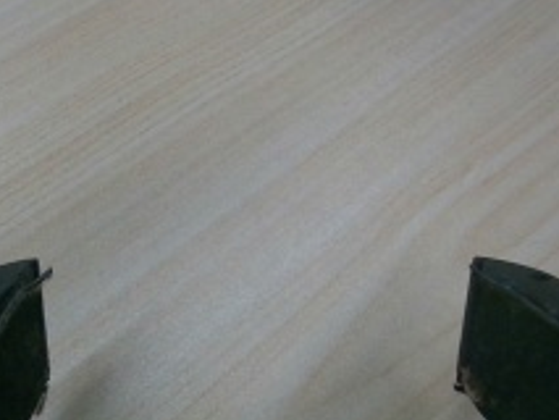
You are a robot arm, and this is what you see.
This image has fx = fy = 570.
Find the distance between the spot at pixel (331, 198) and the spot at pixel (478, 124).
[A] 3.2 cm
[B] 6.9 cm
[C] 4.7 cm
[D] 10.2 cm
C
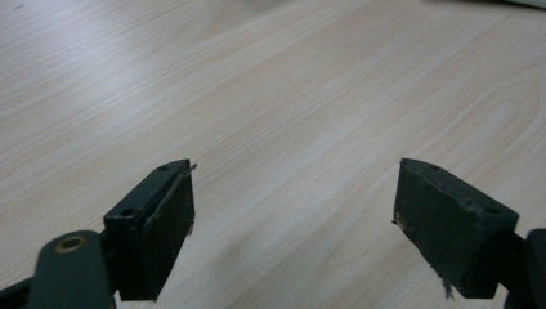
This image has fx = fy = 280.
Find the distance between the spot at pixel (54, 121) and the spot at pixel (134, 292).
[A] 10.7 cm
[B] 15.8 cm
B
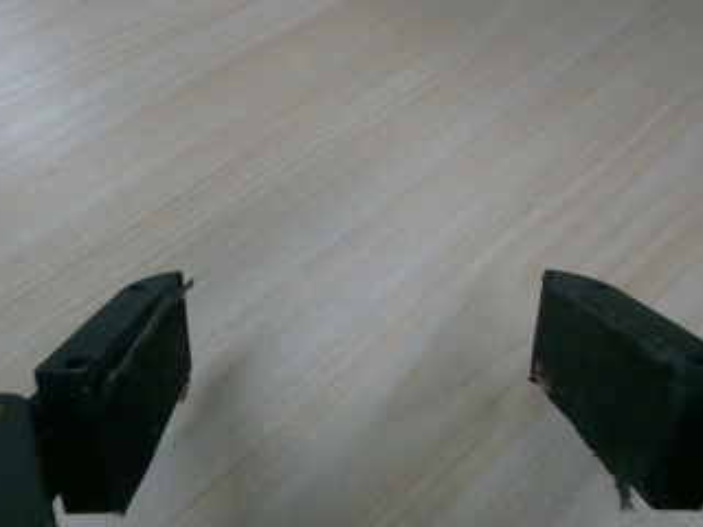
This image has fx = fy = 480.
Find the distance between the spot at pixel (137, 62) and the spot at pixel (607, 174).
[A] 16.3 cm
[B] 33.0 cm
A
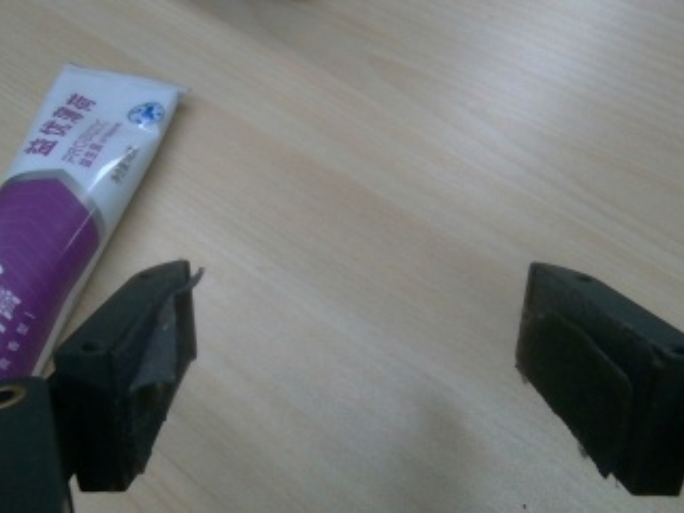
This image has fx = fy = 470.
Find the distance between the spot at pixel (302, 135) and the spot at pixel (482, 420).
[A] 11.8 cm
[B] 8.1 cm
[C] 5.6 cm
A
